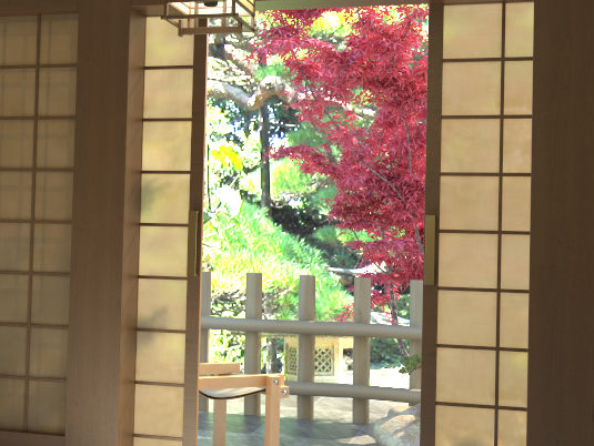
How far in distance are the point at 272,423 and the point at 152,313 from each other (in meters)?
1.07

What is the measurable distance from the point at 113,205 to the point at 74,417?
3.26ft

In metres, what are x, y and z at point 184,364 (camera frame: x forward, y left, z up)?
(4.58, 0.52, -0.66)

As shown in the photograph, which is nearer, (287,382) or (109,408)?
(109,408)

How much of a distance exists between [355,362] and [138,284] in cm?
272

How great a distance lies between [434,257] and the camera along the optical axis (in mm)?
4339

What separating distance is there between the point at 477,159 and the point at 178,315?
1548mm

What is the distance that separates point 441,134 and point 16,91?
6.70 feet

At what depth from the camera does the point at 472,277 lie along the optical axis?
14.1 feet

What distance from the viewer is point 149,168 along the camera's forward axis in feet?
15.3

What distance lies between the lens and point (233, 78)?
10605mm

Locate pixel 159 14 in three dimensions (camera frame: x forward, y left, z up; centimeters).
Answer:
(466, 66, 99)

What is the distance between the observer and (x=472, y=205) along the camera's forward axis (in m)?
4.32

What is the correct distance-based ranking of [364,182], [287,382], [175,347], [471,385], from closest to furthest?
[471,385] < [175,347] < [287,382] < [364,182]

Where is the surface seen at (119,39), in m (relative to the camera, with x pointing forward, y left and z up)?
(4.49, 0.82, 0.85)

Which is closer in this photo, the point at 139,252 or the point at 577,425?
the point at 577,425

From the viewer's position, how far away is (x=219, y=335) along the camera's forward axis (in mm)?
10546

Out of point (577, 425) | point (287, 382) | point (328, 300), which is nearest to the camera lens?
point (577, 425)

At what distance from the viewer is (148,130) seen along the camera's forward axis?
467 cm

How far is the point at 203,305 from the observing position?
729 centimetres

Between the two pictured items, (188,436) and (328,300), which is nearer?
(188,436)

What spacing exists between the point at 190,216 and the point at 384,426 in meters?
2.29

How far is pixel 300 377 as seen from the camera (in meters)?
7.11
